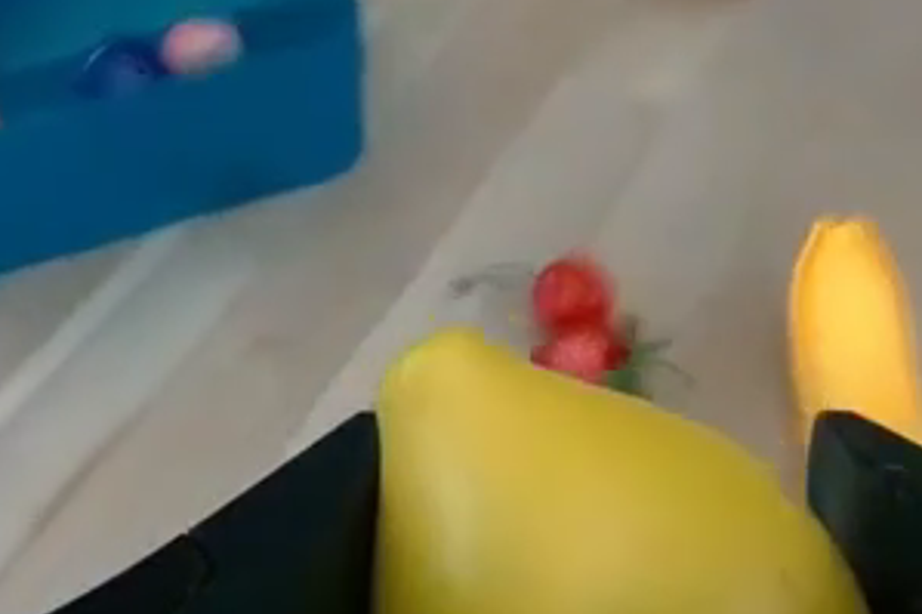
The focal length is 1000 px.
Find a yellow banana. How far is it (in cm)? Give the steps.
Pixel: (858, 365)
Edge pixels: (792, 344), (911, 329)
Size in the image = sqrt((911 - 792)**2 + (344 - 329)**2) = 120 px
True size ~ 3.2 cm
Distance from the camera = focal length * true size / size in the image = 1000 * 3.2 / 120 = 26.7 cm
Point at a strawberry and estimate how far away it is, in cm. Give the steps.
Pixel: (568, 285)
Edge pixels: (531, 302), (613, 286)
Size in the image = sqrt((613 - 531)**2 + (302 - 286)**2) = 84 px
True size ~ 2.5 cm
Distance from the camera = focal length * true size / size in the image = 1000 * 2.5 / 84 = 29.8 cm
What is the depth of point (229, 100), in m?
0.313
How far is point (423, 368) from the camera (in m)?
0.077
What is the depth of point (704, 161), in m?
0.358
